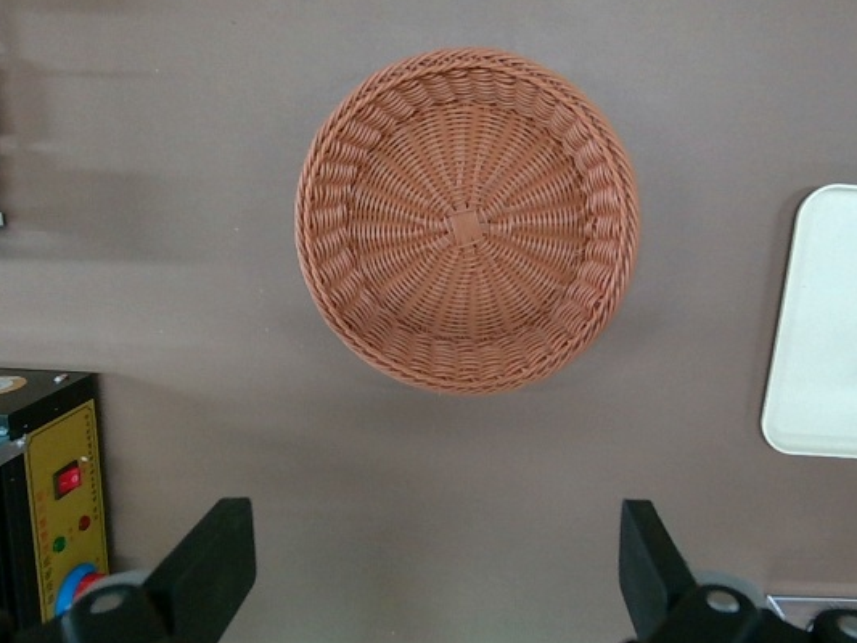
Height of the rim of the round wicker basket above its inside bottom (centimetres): 4.7 centimetres
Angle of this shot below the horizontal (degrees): 76°
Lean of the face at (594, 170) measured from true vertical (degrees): 32°
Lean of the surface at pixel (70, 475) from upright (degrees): 1°
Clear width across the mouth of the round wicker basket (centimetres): 27.7 centimetres
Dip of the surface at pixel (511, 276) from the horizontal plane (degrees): 1°
